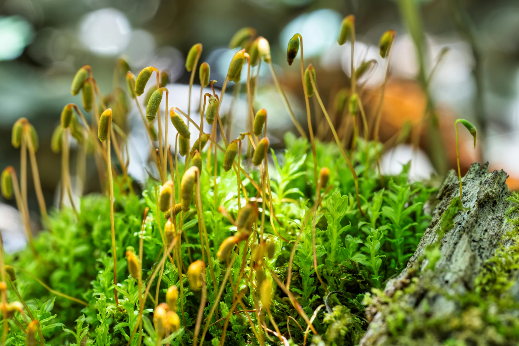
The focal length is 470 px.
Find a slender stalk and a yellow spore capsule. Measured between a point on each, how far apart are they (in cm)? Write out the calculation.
Slender stalk: at (338, 143), depth ≈ 5.9 cm
Yellow spore capsule: at (188, 187), depth ≈ 4.6 cm
Offset across the image ≈ 1.7 cm
Depth offset = 5.9 − 4.6 = 1.3 cm
Straight-line distance = √(offset across the image² + depth offset²) = √(1.7² + 1.3²) = 2.1 cm
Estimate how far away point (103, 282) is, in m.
0.06
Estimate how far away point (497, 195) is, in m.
0.05
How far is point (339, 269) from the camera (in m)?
0.06
